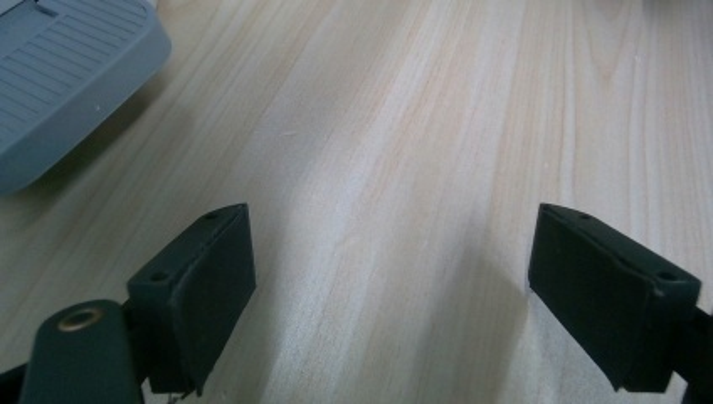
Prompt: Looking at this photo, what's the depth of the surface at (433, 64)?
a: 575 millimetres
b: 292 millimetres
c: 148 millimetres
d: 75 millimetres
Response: c

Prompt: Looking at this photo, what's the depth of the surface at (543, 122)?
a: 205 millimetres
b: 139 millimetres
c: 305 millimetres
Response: b

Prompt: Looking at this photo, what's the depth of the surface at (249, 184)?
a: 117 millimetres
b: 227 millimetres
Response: a

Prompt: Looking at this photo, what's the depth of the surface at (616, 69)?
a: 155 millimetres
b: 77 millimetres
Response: a

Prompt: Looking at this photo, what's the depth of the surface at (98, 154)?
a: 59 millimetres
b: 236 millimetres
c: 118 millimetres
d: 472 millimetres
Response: c

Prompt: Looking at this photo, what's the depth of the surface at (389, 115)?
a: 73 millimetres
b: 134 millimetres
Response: b

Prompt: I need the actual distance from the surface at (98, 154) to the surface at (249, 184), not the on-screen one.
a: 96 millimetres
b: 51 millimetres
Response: b

